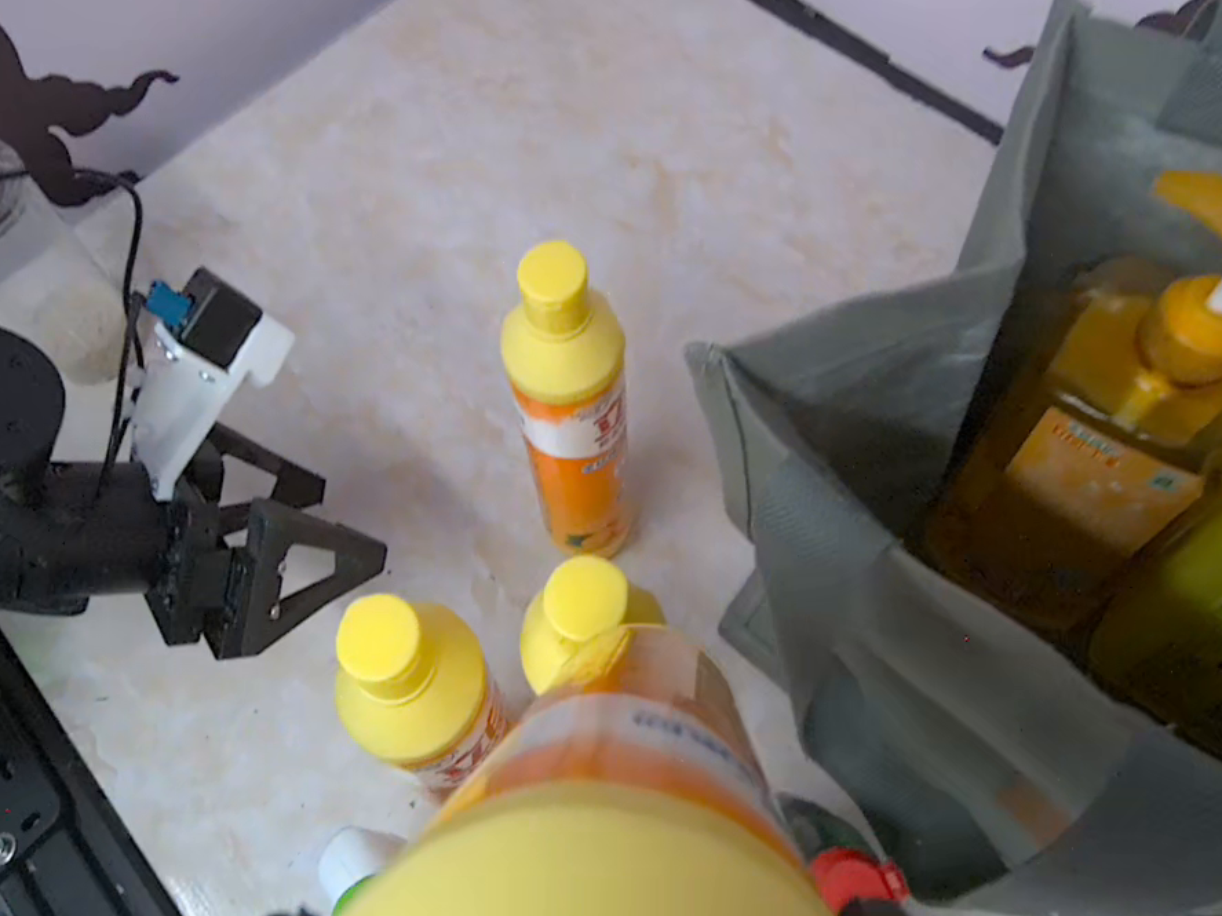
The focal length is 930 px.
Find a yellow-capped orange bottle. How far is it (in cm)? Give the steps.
Location: (557, 339)
Endpoints: (516, 401), (625, 395)
Span in the image = sqrt((625 - 516)**2 + (401 - 395)**2) = 109 px
True span ~ 4.8 cm
Distance from the camera = focal length * true span / span in the image = 930 * 4.8 / 109 = 41.0 cm
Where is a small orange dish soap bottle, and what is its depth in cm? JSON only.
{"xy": [1135, 424], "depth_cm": 37.4}
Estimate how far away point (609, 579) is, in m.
0.31
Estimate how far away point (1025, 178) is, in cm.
32.7
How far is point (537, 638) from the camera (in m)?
0.34
